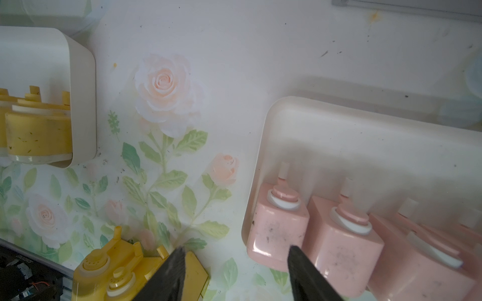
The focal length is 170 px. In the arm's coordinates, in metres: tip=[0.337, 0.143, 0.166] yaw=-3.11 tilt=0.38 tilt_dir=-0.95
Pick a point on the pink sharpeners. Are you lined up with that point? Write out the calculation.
Pink sharpeners: at (339, 239)
Going straight down, the gripper lands at: (259, 181)
Gap right in the image ~ 0.080 m
Gap up in the image ~ -0.030 m
Image right, in the arm's axes = (cos(yaw), sin(yaw)) = (cos(-3.11), sin(-3.11)) = (-1.000, -0.032)
Image up, in the arm's axes = (-sin(yaw), cos(yaw)) = (0.032, -1.000)
Move = gap right * image right + gap up * image up = 0.080 * (-1.000, -0.032) + (-0.030) * (0.032, -1.000) = (-0.081, 0.027) m
Target = tip + move = (0.337, 0.143) + (-0.081, 0.027) = (0.256, 0.170) m
Distance to move = sqrt((-0.081)**2 + 0.027**2) = 0.085 m
Lined up (within 0.02 m)? 0.085 >= 0.02, so no
